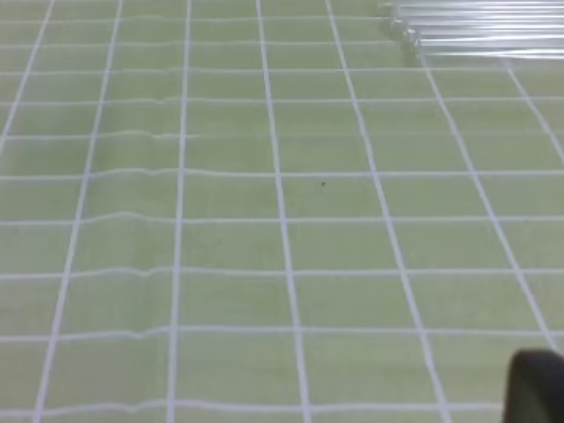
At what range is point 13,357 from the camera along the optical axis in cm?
34.6

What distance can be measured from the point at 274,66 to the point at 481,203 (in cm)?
17.0

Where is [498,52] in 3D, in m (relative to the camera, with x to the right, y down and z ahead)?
(0.128, -0.094, 0.585)

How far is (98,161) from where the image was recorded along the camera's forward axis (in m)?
0.47

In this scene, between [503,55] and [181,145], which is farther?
[503,55]

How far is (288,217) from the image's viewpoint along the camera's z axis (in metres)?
0.43

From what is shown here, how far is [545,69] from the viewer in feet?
1.86

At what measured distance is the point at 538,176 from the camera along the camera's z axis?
0.47 meters

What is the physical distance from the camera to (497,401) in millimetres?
338

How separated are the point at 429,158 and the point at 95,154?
16.5 centimetres

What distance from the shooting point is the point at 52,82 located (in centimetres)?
53.6

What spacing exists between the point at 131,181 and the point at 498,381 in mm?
195

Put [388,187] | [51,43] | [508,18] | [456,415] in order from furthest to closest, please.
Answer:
[508,18]
[51,43]
[388,187]
[456,415]

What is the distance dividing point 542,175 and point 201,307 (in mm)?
189

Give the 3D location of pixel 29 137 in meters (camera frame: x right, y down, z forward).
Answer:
(-0.130, -0.038, 0.483)

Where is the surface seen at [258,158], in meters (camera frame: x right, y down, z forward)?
(-0.012, -0.026, 0.473)

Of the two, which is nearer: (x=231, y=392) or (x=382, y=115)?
(x=231, y=392)

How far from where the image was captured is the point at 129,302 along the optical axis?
0.38 meters

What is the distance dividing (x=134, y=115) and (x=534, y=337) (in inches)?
9.53

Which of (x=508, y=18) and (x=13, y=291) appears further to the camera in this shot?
(x=508, y=18)

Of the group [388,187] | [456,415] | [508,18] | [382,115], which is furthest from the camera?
[508,18]

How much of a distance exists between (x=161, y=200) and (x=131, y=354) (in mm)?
106

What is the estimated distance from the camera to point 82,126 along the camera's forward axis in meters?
0.49
